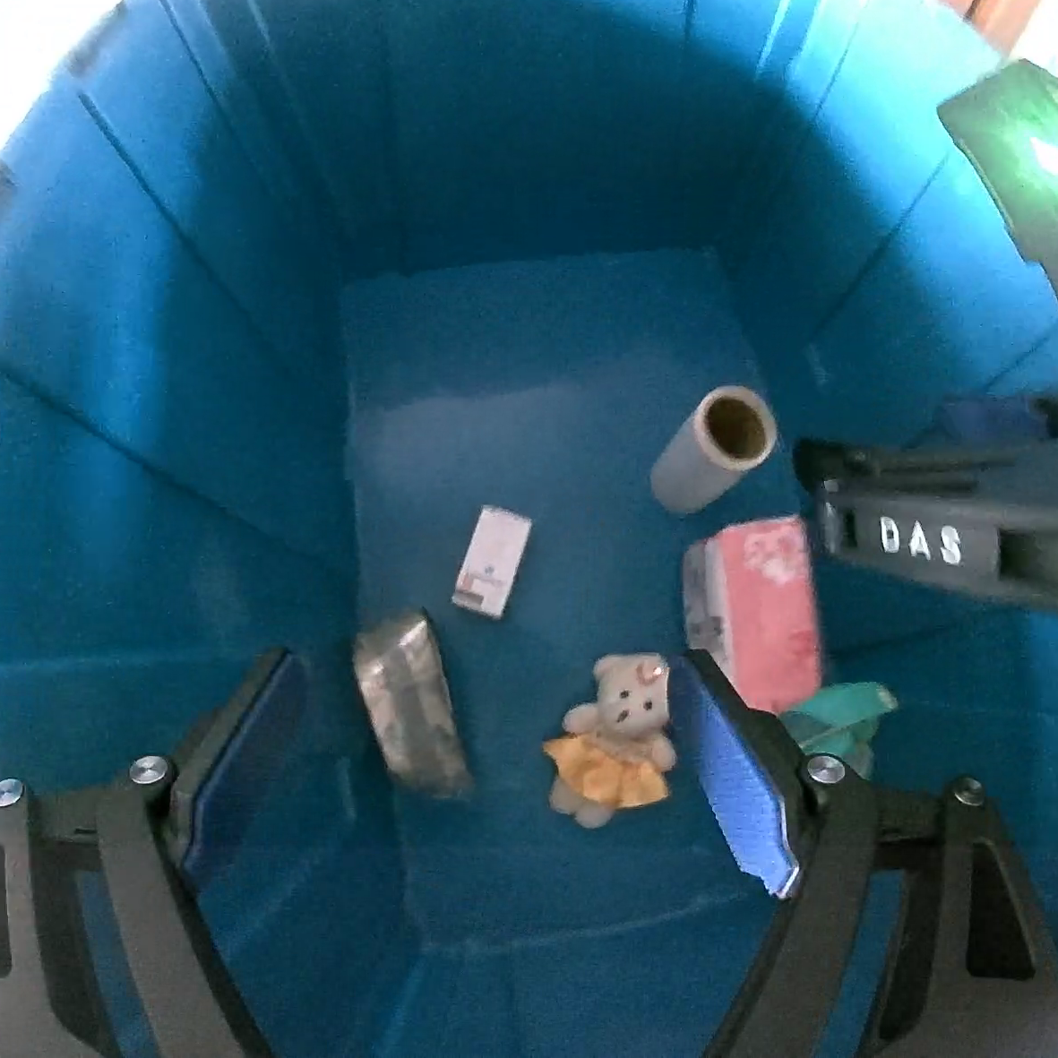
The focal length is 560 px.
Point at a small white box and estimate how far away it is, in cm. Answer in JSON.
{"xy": [493, 562], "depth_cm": 32.6}
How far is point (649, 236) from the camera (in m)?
0.397
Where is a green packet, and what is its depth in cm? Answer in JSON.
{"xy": [845, 714], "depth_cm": 21.9}
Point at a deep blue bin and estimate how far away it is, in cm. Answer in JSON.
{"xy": [159, 396], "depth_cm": 17.0}
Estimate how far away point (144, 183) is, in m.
0.157
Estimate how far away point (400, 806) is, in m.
0.312
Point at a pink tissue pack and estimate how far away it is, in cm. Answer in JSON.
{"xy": [764, 611], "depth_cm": 26.4}
